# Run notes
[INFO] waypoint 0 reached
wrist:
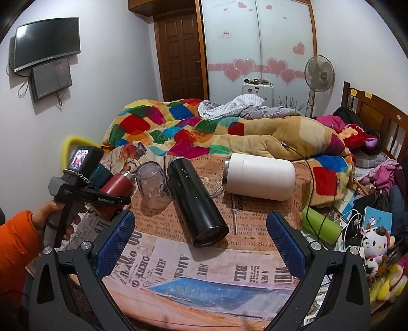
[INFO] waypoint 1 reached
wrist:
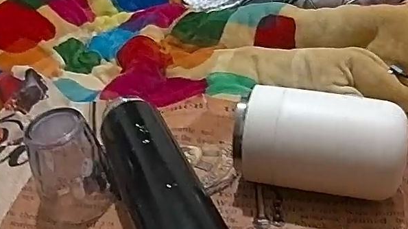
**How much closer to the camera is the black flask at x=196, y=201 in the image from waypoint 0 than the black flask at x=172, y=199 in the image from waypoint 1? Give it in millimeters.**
39 mm

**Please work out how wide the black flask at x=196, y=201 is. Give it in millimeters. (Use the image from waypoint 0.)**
58 mm

